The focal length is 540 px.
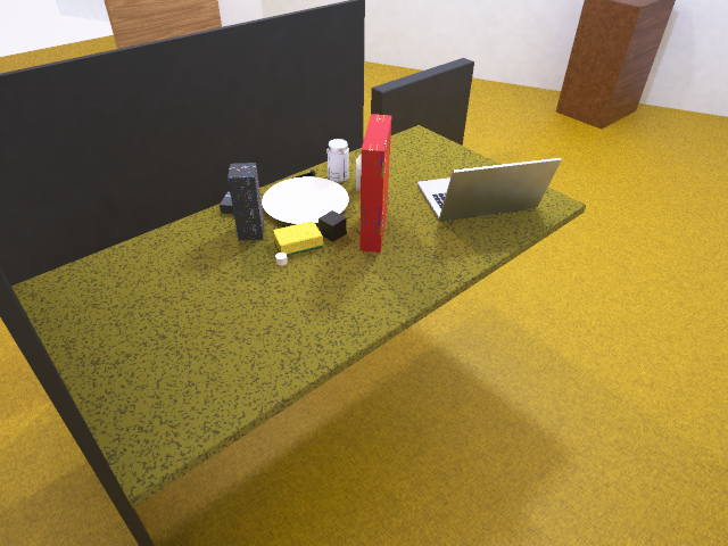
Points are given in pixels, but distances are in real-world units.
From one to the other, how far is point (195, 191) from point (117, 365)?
908mm

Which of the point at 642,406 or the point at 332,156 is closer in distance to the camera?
the point at 332,156

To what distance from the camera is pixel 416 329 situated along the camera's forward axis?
222.2 centimetres

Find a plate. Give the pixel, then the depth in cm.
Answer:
(304, 199), 158.5 cm

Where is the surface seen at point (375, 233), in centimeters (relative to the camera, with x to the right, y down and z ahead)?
(3.0, -10.0, 136.5)

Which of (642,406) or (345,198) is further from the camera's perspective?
(642,406)

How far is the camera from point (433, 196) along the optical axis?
159.2 cm

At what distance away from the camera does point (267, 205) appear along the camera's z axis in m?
1.541

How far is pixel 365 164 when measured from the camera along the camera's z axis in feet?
4.070

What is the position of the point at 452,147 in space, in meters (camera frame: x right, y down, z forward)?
(0.305, -0.435, 1.856)

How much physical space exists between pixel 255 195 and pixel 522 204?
75.2 cm

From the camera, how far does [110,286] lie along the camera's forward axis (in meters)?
1.292

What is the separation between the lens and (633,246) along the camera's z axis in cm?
267.4

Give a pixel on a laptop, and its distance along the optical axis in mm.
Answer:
(489,189), 1444 mm

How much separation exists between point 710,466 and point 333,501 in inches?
48.88

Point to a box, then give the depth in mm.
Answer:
(374, 181), 1267 mm

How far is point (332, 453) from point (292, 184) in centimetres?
89.0

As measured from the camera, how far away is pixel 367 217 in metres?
1.337

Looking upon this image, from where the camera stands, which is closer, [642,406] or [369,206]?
[369,206]

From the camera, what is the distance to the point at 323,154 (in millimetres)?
2190
